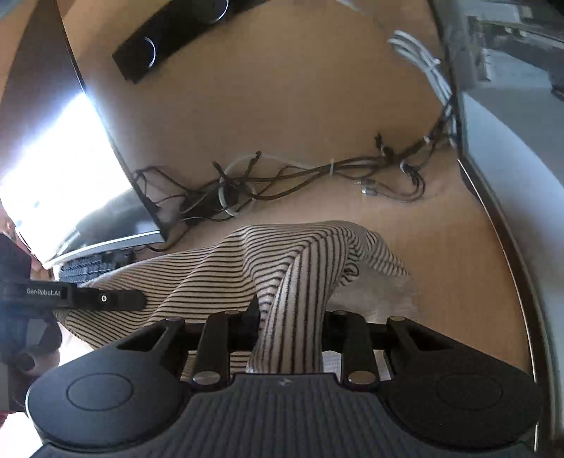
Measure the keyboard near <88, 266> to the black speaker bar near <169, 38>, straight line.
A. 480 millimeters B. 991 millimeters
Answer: A. 480 millimeters
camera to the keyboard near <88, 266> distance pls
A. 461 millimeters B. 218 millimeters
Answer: A. 461 millimeters
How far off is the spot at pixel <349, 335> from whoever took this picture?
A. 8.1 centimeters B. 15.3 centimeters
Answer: A. 8.1 centimeters
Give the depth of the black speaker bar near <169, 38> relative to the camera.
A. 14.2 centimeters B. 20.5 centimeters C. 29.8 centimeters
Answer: C. 29.8 centimeters
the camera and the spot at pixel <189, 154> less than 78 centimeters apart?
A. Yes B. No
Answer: A. Yes
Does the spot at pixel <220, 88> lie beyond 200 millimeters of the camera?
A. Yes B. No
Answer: A. Yes
